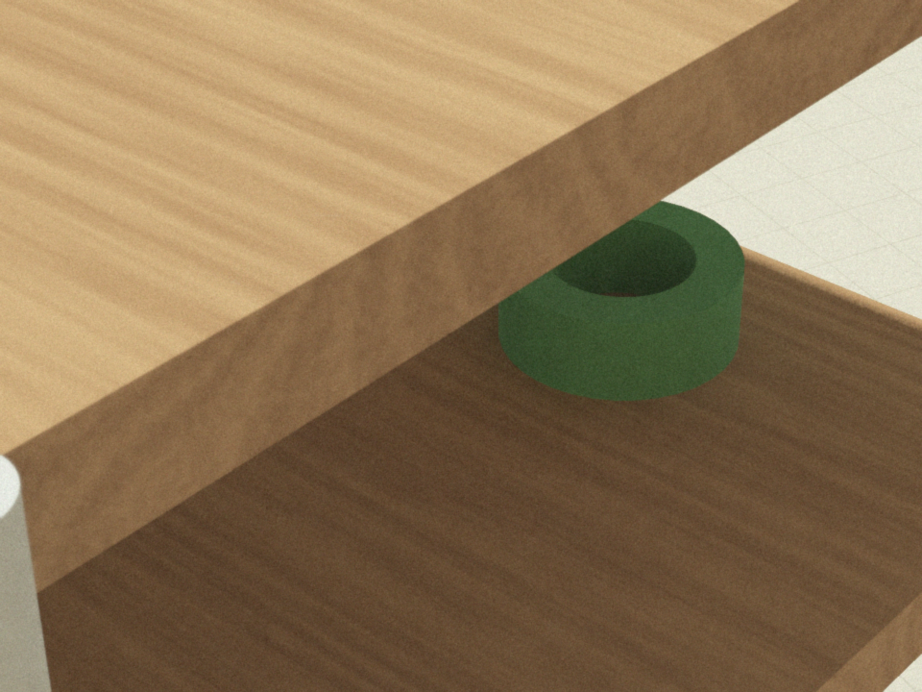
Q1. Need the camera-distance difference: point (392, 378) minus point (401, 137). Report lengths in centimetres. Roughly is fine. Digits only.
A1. 20

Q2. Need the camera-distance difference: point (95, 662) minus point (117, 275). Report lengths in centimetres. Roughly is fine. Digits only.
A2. 16

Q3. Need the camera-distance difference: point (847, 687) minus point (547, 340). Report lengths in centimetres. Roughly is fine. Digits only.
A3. -6

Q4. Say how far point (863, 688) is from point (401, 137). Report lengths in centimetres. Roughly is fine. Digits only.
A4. 18

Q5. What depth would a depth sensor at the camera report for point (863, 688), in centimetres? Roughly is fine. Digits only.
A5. 39

